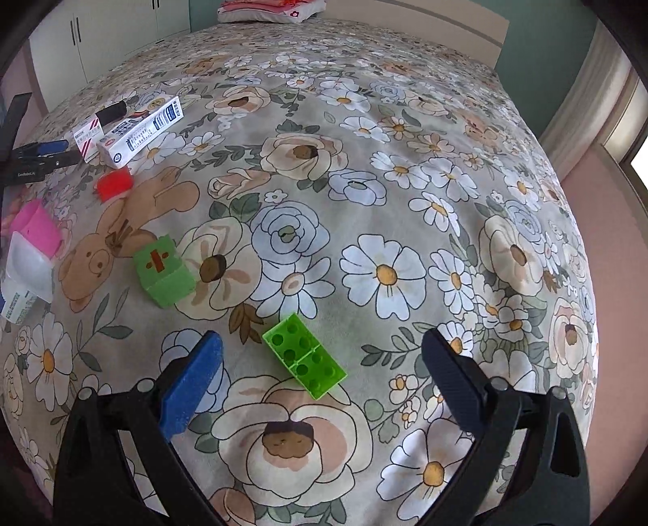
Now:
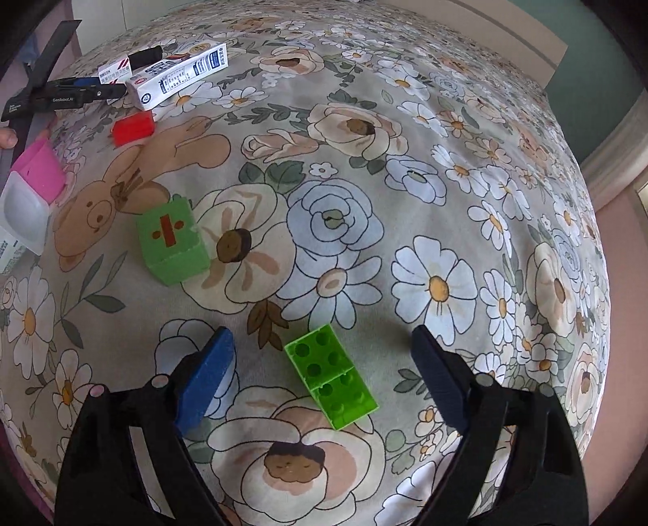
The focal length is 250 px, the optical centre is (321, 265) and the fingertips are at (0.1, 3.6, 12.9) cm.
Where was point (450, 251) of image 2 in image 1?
[393, 242]
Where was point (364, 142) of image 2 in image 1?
[309, 165]
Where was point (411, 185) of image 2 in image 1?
[352, 194]
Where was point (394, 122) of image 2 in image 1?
[335, 140]
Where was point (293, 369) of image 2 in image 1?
[274, 357]
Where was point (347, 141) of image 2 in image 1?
[294, 167]
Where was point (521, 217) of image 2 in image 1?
[467, 197]
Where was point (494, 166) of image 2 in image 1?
[437, 158]
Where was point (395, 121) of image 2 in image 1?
[337, 139]
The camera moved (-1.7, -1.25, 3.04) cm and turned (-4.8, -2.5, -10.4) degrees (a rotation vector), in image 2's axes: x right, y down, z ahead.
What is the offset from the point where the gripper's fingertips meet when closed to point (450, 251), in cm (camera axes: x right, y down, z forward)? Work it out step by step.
In image 1: (393, 242)
Lens distortion: too large to triangulate
Depth ≈ 14.3 cm
Right of the camera ≈ 8.2 cm
Down from the camera ≈ -0.9 cm
From the fingertips = (right, down, depth) - fingertips = (8.2, -0.9, 14.3) - (0.1, 3.6, 12.9) = (8.1, -4.5, 1.4) cm
Would the fingertips close on that exact spot? no
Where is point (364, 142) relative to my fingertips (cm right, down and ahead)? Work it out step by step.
In image 1: (309, 165)
Lens distortion: too large to triangulate
Depth ≈ 17.5 cm
Right of the camera ≈ 3.4 cm
Down from the camera ≈ -9.6 cm
From the fingertips = (right, down, depth) - fingertips = (3.4, -9.6, 17.5) - (0.1, 3.6, 12.9) = (3.3, -13.2, 4.6) cm
Would the fingertips close on that exact spot? no
